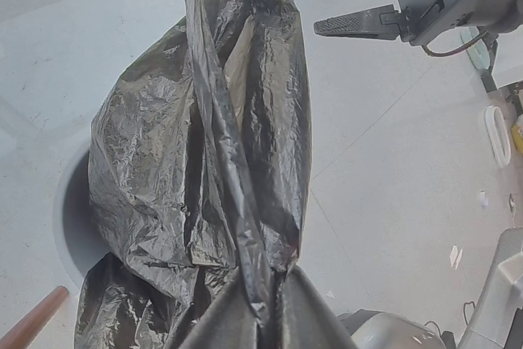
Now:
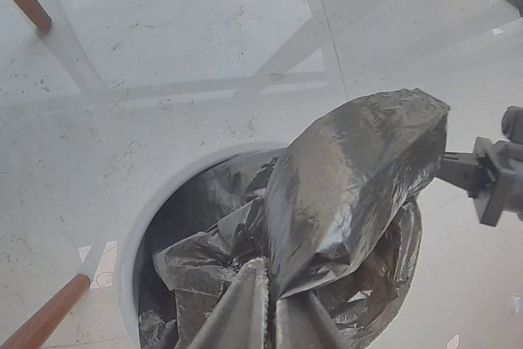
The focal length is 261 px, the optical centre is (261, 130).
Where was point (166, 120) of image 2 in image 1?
[84, 132]
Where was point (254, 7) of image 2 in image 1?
[133, 12]
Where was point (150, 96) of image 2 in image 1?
[65, 117]
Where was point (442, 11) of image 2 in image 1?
out of view
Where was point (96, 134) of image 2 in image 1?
[31, 164]
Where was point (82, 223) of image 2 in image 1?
[44, 242]
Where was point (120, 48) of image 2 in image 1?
[28, 86]
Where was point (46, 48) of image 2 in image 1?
out of view
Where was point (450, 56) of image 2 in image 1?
out of view
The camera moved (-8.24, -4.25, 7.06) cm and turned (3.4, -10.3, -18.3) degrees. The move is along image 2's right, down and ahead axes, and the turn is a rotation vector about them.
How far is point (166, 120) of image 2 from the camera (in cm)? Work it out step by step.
In image 1: (84, 132)
Lens distortion: too large to triangulate
Depth ≈ 40.6 cm
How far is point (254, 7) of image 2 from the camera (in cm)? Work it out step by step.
In image 1: (133, 12)
Lens distortion: too large to triangulate
Depth ≈ 49.4 cm
